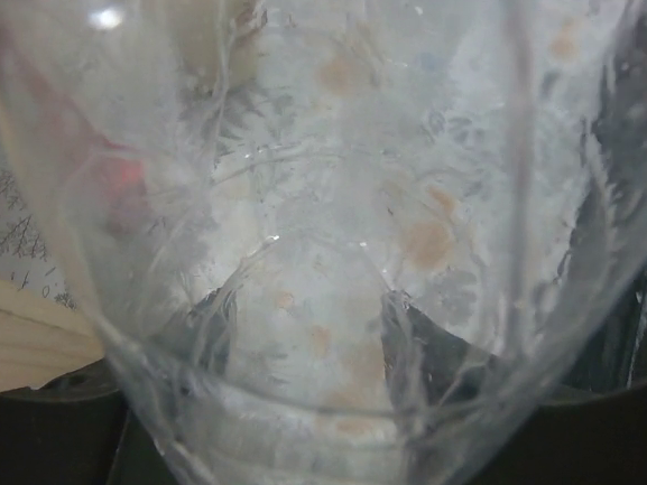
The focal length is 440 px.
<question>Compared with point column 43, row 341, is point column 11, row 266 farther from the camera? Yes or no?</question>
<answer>yes</answer>
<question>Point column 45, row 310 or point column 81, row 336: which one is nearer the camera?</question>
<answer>point column 45, row 310</answer>
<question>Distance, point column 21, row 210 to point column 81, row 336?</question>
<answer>16.5cm</answer>
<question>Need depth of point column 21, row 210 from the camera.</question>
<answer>33.0cm</answer>
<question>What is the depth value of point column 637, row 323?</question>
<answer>35.1cm</answer>
